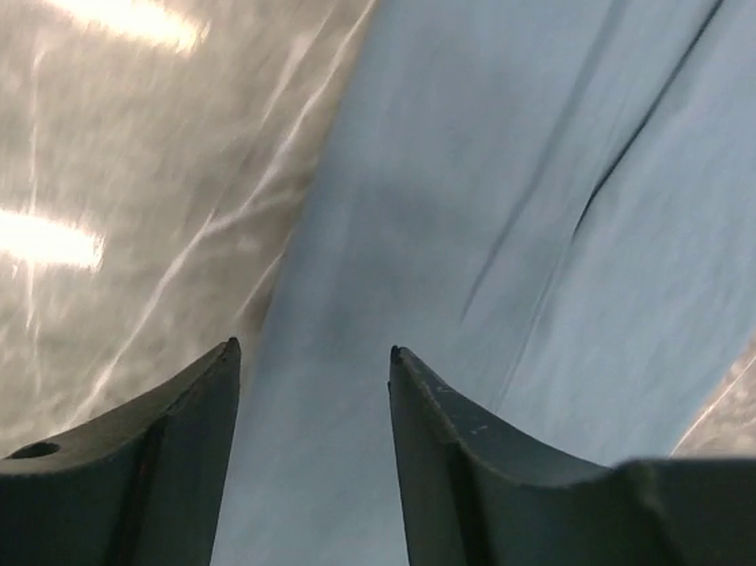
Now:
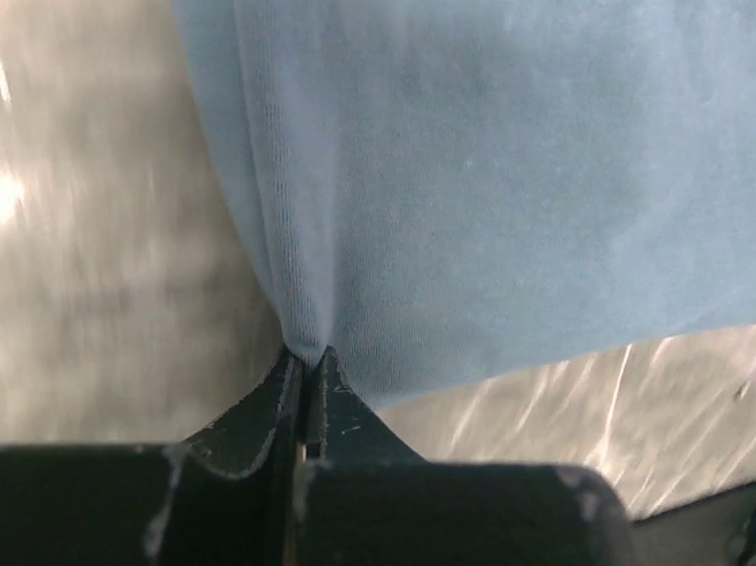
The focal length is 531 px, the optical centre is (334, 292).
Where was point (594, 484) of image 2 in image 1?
on the gripper
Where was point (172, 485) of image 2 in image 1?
on the gripper
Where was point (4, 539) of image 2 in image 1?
on the gripper
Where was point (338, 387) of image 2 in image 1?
on the gripper
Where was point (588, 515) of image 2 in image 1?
on the gripper
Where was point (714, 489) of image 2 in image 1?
out of view
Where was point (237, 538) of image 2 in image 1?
on the gripper
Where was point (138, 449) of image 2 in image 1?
on the gripper
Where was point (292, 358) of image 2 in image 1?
on the gripper
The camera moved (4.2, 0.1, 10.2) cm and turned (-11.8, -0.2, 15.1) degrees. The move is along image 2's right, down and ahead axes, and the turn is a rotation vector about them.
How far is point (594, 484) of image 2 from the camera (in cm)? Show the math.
In image 1: it moves with the camera, so can't triangulate
Depth ~ 3.3 cm
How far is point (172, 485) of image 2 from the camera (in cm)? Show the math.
In image 1: it moves with the camera, so can't triangulate
Depth ~ 3.6 cm
